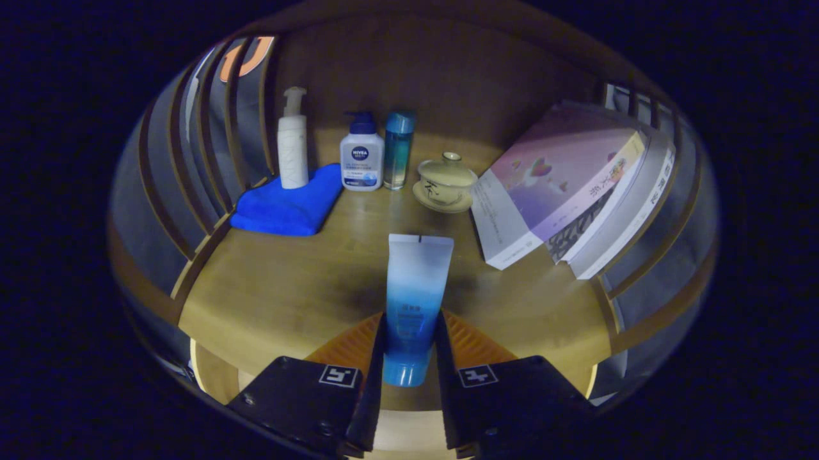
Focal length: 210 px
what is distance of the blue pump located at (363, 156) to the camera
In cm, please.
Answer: 25.4
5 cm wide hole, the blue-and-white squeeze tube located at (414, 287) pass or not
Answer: yes
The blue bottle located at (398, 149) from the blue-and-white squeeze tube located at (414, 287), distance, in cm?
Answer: 23.1
